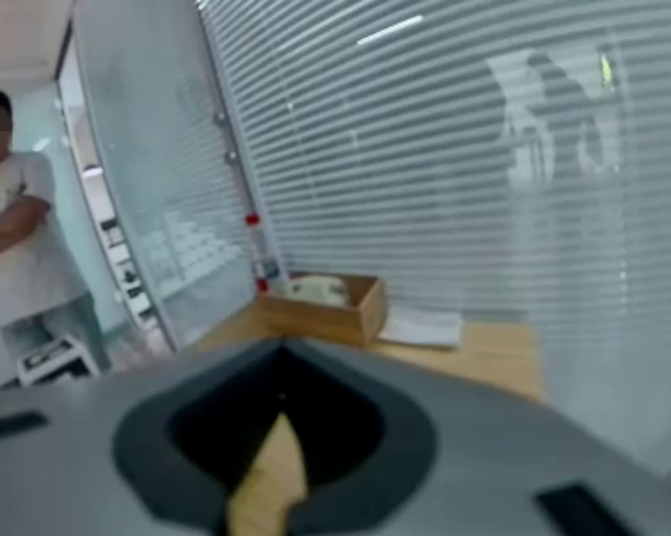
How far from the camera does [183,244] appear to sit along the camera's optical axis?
0.866 metres

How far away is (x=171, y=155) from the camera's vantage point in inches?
27.01

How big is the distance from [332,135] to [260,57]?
23.5cm

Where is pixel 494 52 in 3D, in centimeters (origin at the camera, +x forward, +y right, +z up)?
(27.9, 23.5, 27.5)

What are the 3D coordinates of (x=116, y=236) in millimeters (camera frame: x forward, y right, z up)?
(1815, -1860, 196)

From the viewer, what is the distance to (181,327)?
1259mm

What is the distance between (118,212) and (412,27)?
1.558 m

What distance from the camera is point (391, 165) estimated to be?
0.426 meters

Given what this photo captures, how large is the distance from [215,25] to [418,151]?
543mm

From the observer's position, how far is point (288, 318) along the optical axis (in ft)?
1.690

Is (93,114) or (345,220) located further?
(93,114)

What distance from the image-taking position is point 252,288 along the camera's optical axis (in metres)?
0.756

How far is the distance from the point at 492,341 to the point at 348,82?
18.80 inches

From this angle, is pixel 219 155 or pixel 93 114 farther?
pixel 93 114

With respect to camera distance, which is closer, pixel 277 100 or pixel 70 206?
pixel 277 100

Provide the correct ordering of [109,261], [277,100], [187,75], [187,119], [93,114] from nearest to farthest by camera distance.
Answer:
[277,100] < [187,75] < [187,119] < [93,114] < [109,261]

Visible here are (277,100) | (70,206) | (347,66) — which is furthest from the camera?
(70,206)

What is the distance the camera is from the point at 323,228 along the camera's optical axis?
54.7 cm

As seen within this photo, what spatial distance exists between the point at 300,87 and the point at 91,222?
2261mm

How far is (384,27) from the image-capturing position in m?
0.316

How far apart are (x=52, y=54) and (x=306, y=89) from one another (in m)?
2.496

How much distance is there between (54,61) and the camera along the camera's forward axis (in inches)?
37.34

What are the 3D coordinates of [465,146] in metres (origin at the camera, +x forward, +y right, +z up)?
(0.362, 0.199, 0.169)
